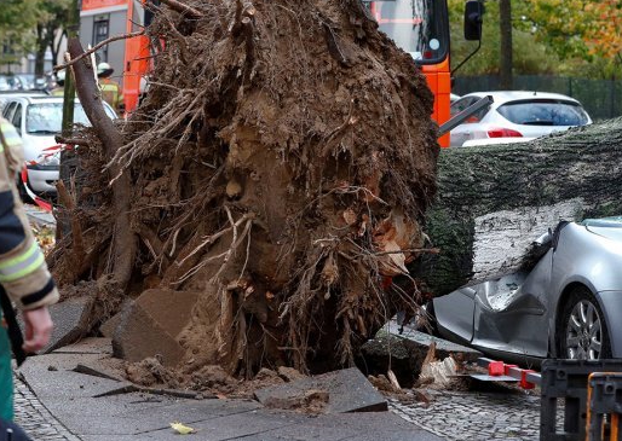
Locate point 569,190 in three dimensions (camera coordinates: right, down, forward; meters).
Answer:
(1.62, -0.19, 16.11)

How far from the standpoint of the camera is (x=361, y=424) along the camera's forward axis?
509 inches

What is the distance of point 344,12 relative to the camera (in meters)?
15.3

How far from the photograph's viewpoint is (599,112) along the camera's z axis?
69.2 meters

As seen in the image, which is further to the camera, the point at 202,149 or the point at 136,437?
the point at 202,149

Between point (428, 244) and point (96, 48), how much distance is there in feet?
9.51

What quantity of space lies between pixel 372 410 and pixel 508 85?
162 ft

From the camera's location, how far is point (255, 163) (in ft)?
48.0

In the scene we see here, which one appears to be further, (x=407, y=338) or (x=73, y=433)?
(x=407, y=338)

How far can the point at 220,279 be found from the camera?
14574 mm

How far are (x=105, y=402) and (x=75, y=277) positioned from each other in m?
4.67

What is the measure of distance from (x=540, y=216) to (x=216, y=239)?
7.10 ft

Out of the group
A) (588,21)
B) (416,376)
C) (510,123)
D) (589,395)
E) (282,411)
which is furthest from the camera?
(588,21)

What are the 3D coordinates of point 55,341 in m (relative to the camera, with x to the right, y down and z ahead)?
(-1.63, 0.77, 16.28)

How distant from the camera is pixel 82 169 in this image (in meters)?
18.8

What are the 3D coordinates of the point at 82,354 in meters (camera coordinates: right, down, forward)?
(-1.42, 0.83, 15.94)

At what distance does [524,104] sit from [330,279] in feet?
102

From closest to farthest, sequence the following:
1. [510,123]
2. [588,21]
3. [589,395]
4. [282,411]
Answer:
[589,395] → [282,411] → [510,123] → [588,21]

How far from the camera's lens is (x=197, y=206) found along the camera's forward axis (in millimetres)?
15460

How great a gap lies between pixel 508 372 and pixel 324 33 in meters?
2.26

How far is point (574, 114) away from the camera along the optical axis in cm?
4574

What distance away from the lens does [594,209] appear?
16118 millimetres

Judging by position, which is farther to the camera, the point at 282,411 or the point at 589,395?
the point at 282,411
